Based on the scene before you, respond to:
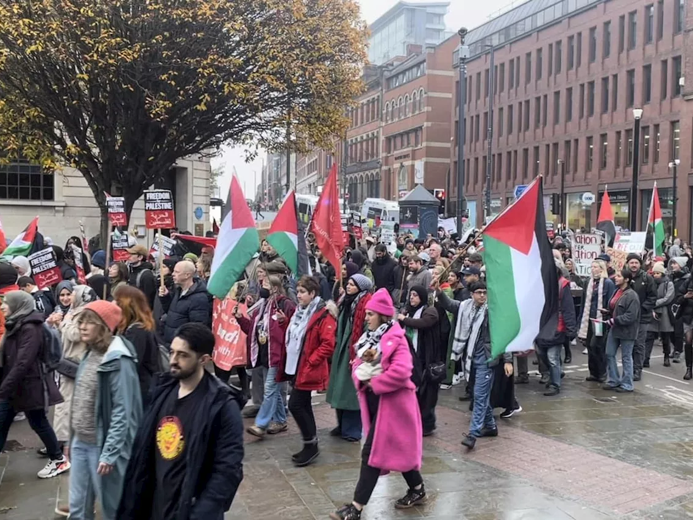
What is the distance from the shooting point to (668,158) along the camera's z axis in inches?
1658

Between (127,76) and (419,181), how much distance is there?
170 feet

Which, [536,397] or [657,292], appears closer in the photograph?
[536,397]

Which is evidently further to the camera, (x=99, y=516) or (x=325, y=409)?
(x=325, y=409)

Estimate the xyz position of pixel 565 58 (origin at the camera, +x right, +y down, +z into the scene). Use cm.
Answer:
(1522, -1395, 5170)

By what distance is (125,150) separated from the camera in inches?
756

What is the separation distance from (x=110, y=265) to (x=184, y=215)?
72.0 ft

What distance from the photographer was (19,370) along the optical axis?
5.87m

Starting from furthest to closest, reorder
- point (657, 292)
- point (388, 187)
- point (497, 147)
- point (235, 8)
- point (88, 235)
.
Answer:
point (388, 187), point (497, 147), point (88, 235), point (235, 8), point (657, 292)

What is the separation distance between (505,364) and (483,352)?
0.30m

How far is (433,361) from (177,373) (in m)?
4.20

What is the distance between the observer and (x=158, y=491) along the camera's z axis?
3.73 meters

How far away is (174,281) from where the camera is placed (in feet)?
28.1

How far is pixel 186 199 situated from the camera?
102 ft

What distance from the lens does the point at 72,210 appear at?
1058 inches

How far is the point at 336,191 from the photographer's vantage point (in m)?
9.26

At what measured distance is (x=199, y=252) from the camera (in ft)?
41.5

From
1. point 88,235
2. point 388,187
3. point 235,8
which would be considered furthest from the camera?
point 388,187

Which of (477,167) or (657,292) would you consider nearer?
(657,292)

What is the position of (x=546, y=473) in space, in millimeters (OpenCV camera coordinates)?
(1819, 1942, 6782)

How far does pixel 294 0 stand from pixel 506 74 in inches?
1732

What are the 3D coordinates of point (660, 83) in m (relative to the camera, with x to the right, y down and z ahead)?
(18.07, -10.14, 42.98)

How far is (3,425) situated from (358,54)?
15.5 metres
